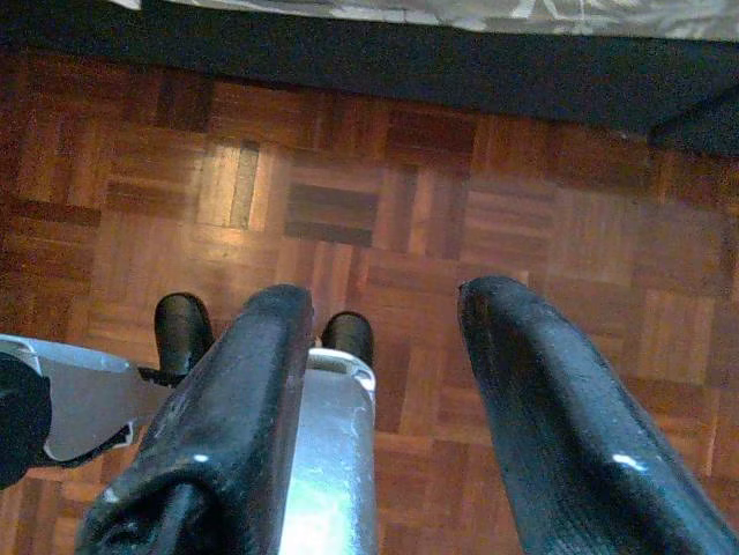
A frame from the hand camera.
The camera sees the surface at column 490, row 340 at a depth of 8.6cm.
The vector from the surface at column 455, row 472 to the surface at column 490, row 340 has a length of 67.2cm.
The z-distance from the camera to the surface at column 520, row 228 is 68.2cm.
